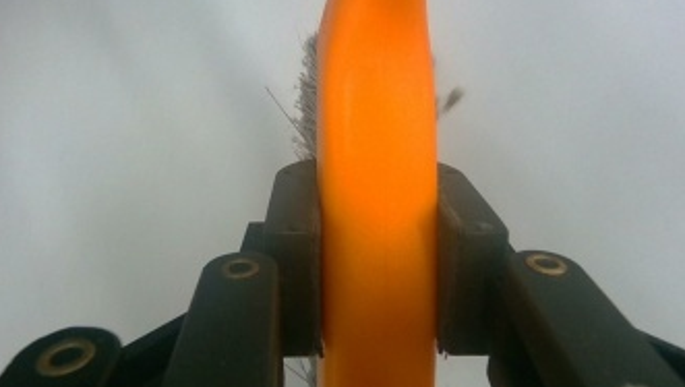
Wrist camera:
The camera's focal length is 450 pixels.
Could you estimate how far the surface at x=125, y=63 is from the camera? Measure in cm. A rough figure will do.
23

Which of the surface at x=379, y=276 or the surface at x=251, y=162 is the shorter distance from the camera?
surface at x=379, y=276

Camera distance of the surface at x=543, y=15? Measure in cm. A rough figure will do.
23

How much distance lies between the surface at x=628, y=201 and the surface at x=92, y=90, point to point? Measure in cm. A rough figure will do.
27

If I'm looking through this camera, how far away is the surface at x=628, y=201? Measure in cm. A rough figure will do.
21

